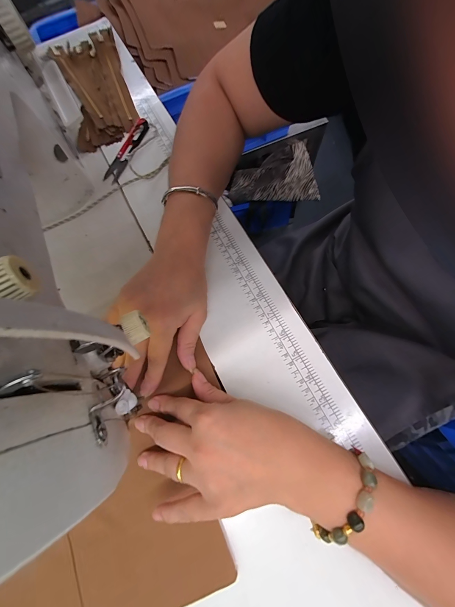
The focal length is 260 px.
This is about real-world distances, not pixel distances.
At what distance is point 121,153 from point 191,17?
44.4 centimetres

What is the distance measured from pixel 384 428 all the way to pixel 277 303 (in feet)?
0.685

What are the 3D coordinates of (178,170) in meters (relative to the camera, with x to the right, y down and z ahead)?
(-0.055, -0.147, 0.288)

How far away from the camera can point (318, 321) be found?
0.468 m

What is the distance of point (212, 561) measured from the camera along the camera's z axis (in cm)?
23.0

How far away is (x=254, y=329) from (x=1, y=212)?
0.226m

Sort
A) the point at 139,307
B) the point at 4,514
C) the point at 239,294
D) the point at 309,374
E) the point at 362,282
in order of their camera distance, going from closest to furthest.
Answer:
the point at 4,514 < the point at 139,307 < the point at 309,374 < the point at 239,294 < the point at 362,282

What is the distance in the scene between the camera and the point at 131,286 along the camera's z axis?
24.9cm

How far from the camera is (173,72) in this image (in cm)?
52.1

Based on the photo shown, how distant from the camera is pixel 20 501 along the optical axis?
0.076 metres

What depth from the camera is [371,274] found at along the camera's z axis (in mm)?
348

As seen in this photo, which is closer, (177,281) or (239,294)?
(177,281)

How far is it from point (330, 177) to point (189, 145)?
891 mm

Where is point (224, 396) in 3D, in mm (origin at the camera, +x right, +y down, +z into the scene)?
(-3, 88, 247)

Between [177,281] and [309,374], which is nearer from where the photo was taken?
[177,281]

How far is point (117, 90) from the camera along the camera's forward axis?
1.279 ft

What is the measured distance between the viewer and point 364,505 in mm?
178

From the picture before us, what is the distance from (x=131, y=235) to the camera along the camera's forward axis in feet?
1.078

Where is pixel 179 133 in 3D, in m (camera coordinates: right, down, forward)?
(-0.055, -0.195, 0.298)

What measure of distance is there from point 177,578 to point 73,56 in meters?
0.672

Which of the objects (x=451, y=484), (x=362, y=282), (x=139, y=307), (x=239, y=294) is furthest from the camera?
(x=451, y=484)

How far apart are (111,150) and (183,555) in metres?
0.485
